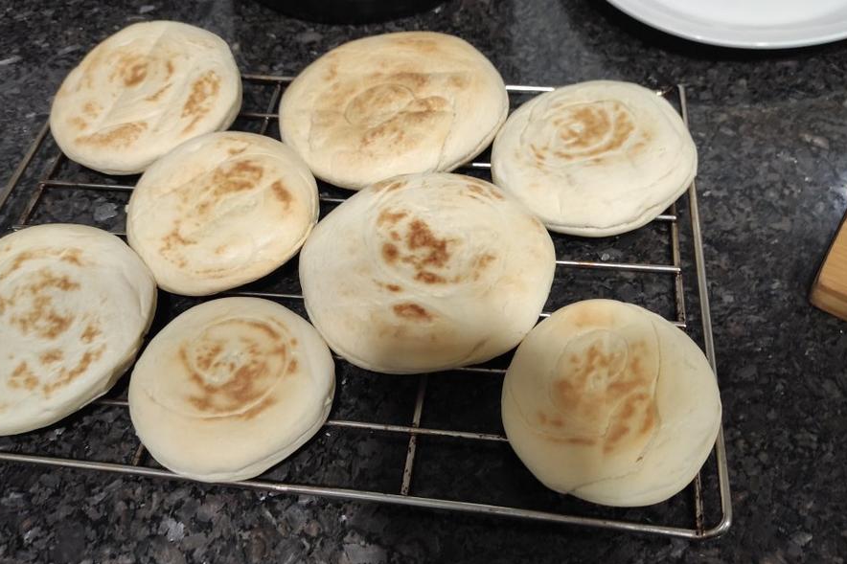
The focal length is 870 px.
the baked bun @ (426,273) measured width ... 11 centimetres
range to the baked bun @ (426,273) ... 38 centimetres
